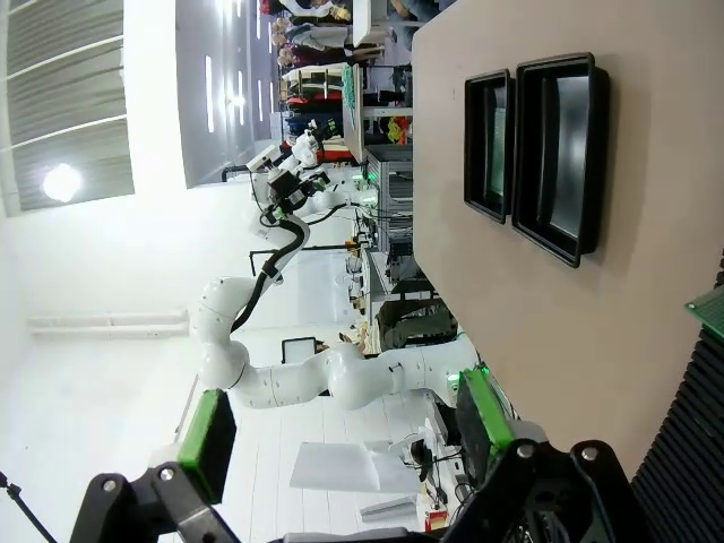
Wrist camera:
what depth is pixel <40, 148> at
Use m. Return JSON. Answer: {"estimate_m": 3.459}
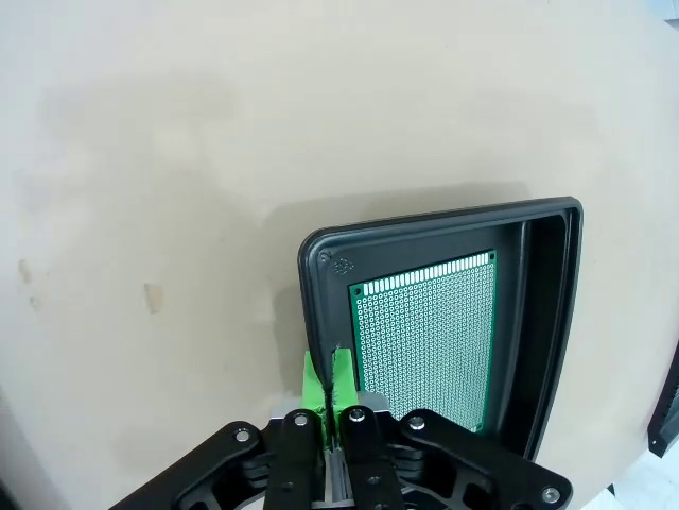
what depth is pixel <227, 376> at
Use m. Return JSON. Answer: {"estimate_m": 0.152}
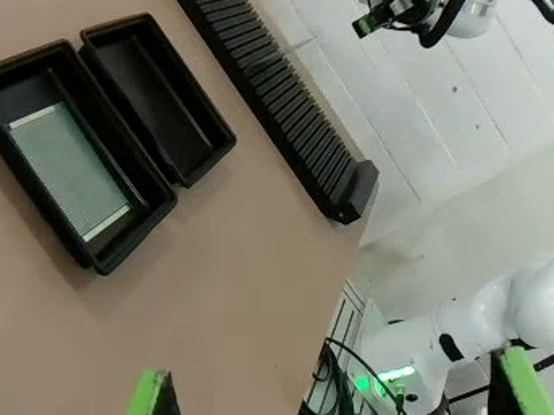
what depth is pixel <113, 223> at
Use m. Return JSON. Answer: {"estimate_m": 0.498}
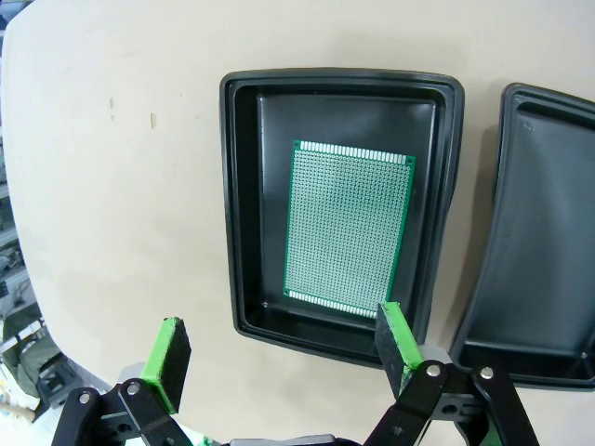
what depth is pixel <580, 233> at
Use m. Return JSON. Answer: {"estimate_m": 0.165}
